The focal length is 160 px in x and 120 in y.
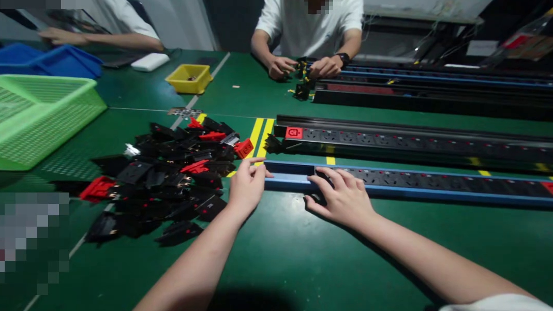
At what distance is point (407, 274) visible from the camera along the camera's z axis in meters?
0.220

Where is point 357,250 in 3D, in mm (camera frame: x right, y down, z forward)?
(139, 216, 249)

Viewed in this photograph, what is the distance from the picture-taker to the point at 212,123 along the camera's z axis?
0.434 m

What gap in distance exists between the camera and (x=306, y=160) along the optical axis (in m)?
0.388

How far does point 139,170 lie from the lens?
315mm

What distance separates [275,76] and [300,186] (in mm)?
584

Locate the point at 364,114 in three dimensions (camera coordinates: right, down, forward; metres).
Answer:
(0.279, -0.169, 0.509)

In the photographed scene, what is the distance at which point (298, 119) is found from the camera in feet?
1.490

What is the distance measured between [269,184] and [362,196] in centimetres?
17.9

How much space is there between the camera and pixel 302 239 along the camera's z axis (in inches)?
10.43

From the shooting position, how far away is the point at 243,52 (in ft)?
2.836

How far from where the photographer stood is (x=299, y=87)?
574 mm

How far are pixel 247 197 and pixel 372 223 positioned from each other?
0.693ft

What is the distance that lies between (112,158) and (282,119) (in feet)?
1.288

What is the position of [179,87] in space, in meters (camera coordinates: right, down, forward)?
(-0.322, -0.300, 0.577)

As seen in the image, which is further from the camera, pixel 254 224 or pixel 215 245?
pixel 254 224

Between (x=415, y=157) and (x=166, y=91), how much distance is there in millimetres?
824

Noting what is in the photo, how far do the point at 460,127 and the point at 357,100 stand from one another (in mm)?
296

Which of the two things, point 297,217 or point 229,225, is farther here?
point 297,217

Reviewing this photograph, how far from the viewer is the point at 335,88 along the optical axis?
0.529 metres
